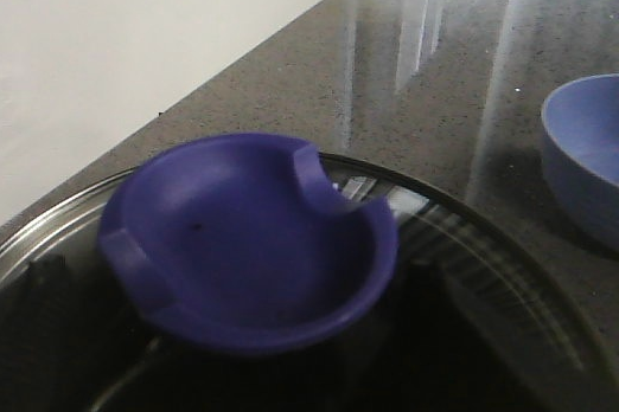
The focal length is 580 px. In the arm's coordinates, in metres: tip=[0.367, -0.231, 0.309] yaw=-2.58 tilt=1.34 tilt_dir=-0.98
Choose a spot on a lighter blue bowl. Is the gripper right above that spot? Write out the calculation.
Lighter blue bowl: at (580, 111)
Spot straight below the gripper: (239, 315)
Offset right in the image ≈ 0.225 m
Offset up in the image ≈ 0.261 m
Image right, in the arm's axes = (cos(yaw), sin(yaw)) = (cos(-2.58), sin(-2.58)) = (-0.846, -0.533)
Image up, in the arm's axes = (-sin(yaw), cos(yaw)) = (0.533, -0.846)
Move = offset right * image right + offset up * image up = 0.225 * (-0.846, -0.533) + 0.261 * (0.533, -0.846) = (-0.051, -0.341) m
Target = tip + move = (0.367, -0.231) + (-0.051, -0.341) = (0.316, -0.572) m
Distance to move = sqrt((-0.051)^2 + (-0.341)^2) = 0.345 m
Lined up (within 0.02 m)? 0.345 >= 0.02, so no
